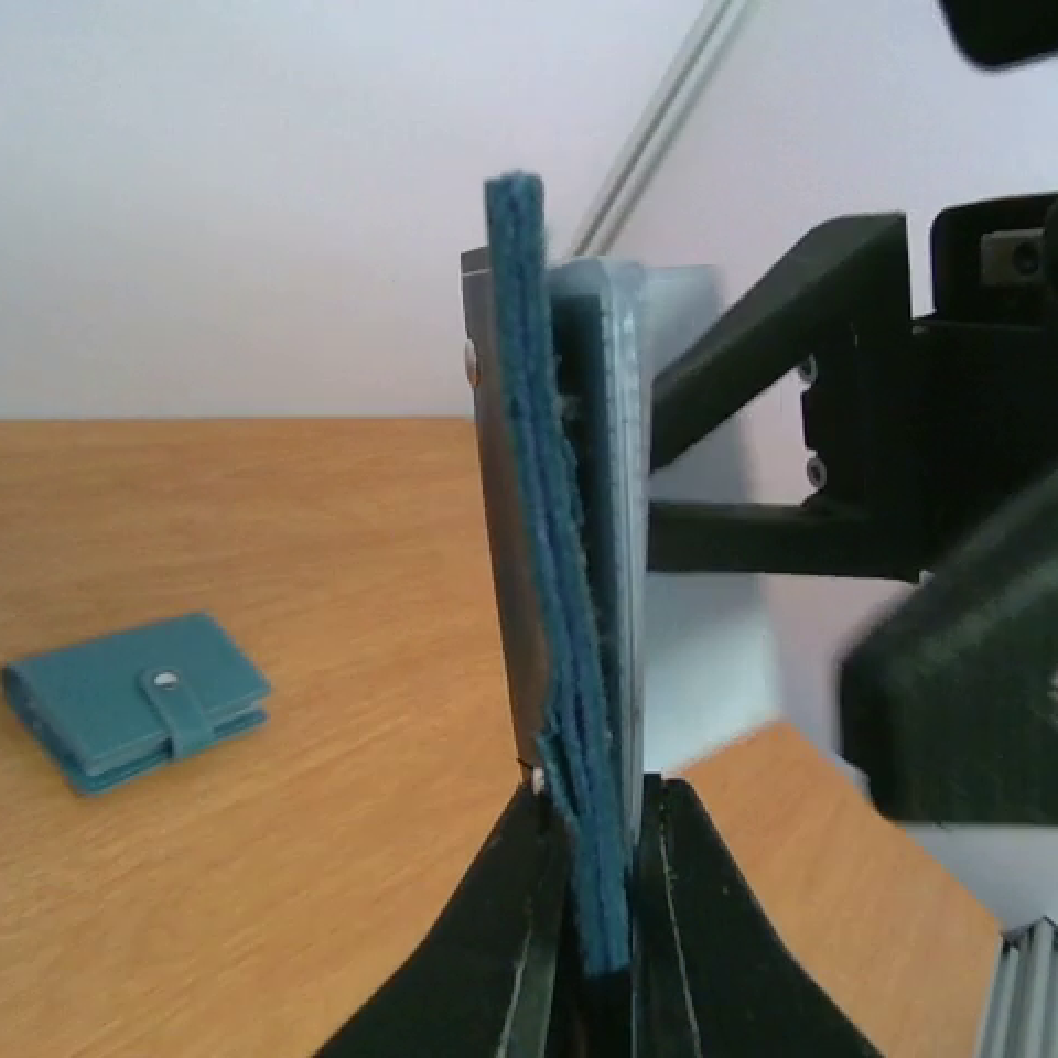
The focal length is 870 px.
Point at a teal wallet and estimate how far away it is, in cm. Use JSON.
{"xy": [124, 704], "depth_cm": 40.7}
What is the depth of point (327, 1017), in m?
0.36
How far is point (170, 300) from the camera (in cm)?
59.2
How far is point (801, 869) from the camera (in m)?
0.62
